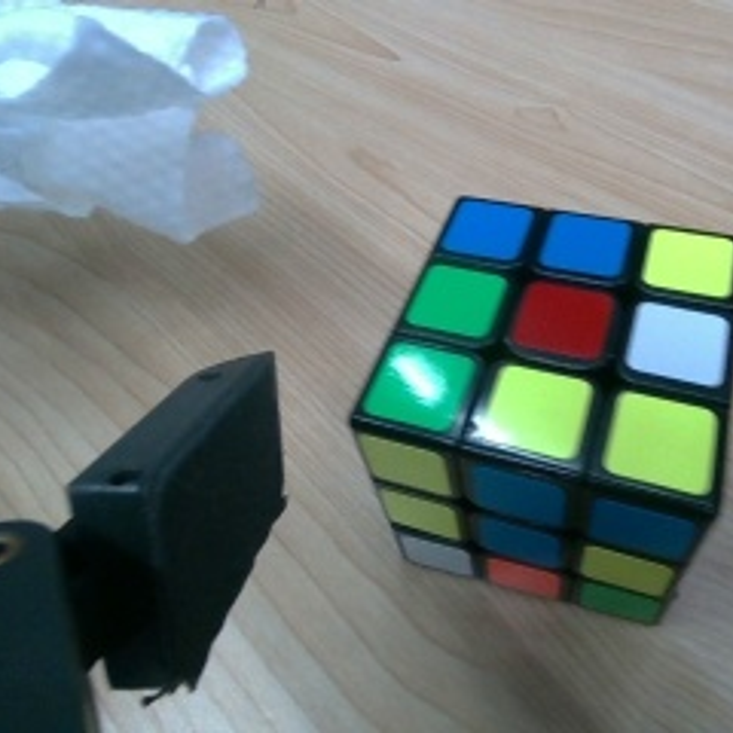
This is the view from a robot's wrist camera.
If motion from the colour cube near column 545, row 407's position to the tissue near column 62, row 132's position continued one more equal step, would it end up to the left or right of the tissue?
Left
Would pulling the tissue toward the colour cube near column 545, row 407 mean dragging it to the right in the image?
Yes
